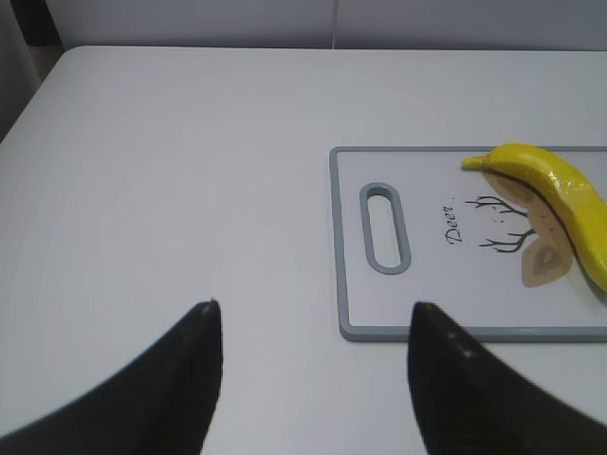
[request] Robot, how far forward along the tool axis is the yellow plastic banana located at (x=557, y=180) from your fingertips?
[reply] 12.8 in.
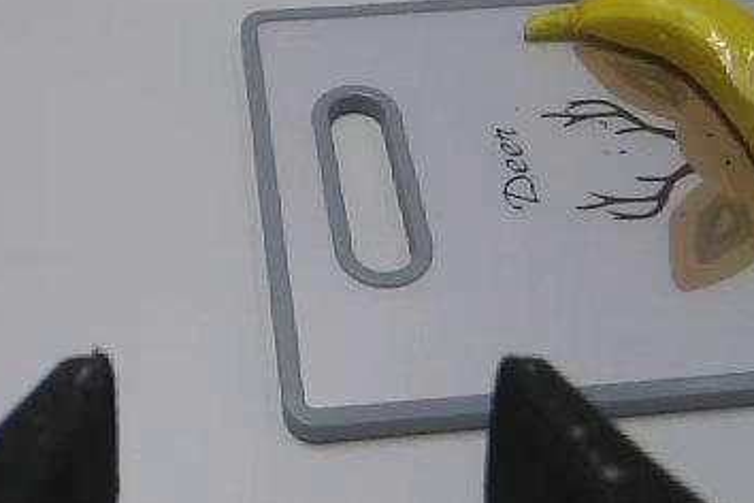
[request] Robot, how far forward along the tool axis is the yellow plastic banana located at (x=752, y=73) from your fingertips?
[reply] 13.1 in.
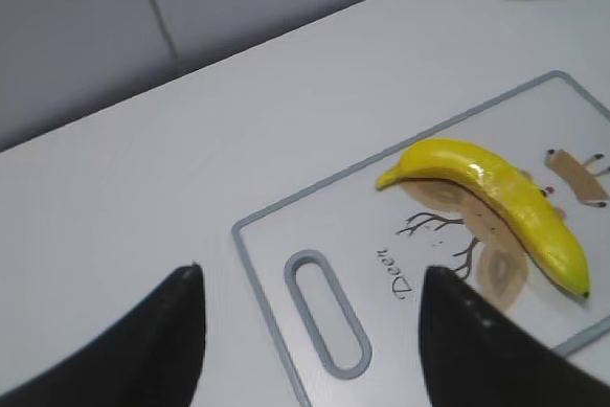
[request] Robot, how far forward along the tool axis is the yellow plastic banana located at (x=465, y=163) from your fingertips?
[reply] 12.3 in.
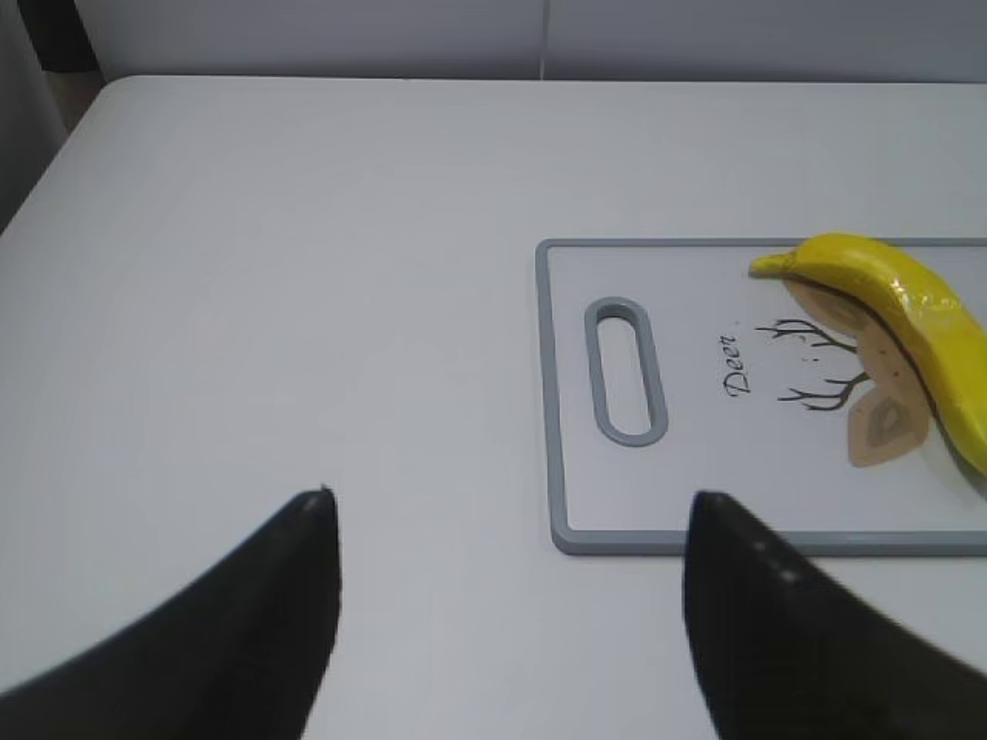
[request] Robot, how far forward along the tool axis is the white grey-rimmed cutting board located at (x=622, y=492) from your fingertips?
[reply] 9.5 in.
